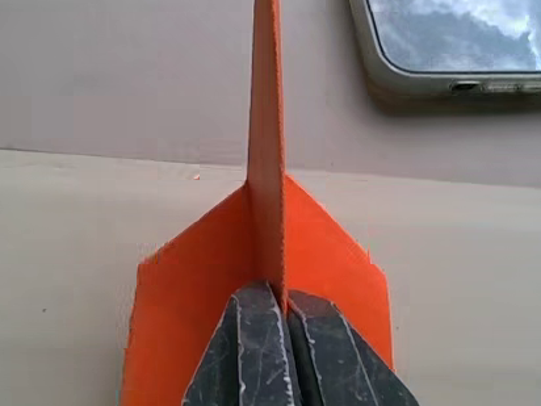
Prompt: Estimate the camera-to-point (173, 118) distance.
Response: Around 0.159 meters.

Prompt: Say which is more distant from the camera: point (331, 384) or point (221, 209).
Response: Point (221, 209).

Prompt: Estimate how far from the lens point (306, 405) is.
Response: Around 0.062 meters.

